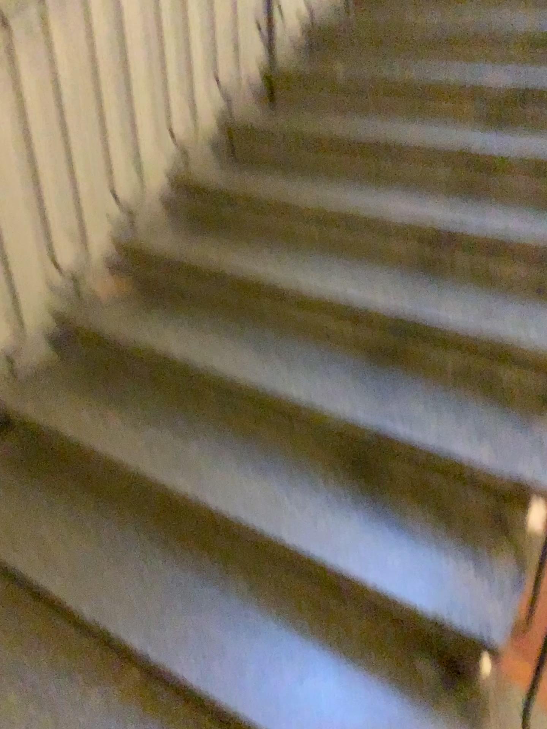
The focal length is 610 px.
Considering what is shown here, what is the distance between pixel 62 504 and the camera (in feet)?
5.60

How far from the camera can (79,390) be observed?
1907 mm

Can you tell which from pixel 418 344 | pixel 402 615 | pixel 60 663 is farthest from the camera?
pixel 418 344

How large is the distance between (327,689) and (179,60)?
2.29 meters

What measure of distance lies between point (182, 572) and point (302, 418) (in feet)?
1.64

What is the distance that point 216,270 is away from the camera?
79.6 inches

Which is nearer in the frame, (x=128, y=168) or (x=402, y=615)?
(x=402, y=615)

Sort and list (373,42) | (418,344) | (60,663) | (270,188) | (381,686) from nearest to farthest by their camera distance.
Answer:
(381,686), (60,663), (418,344), (270,188), (373,42)

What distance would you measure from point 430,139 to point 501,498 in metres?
1.26

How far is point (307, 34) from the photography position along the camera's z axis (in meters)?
2.83

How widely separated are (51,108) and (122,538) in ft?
4.82

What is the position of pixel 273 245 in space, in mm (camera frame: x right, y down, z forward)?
(4, -378, 2066)

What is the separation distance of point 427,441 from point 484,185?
3.03 ft

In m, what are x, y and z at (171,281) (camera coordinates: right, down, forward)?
(-0.36, -0.27, 2.17)

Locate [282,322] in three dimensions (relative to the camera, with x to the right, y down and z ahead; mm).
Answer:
(30, -108, 1904)

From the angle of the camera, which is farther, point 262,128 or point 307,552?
point 262,128

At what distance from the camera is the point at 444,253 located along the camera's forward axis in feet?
6.11

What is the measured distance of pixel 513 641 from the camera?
3.92 feet

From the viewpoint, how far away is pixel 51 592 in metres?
1.48

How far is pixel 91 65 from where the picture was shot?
217 centimetres

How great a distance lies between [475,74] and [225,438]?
162 centimetres

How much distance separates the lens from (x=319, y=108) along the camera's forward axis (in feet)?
8.22

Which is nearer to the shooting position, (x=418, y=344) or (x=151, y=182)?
(x=418, y=344)
